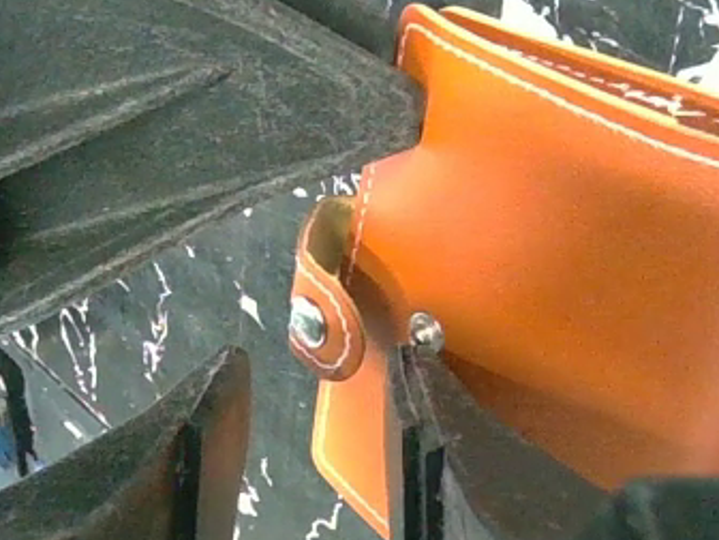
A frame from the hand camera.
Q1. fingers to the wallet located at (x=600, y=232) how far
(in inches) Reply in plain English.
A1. About 2.2 in straight-line.

